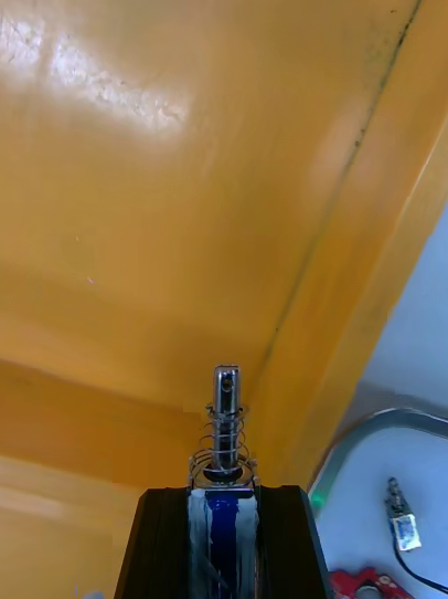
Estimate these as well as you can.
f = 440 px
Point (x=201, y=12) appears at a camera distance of 20 centimetres.
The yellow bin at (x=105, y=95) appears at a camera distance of 20 centimetres.
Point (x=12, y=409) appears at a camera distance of 21 centimetres.
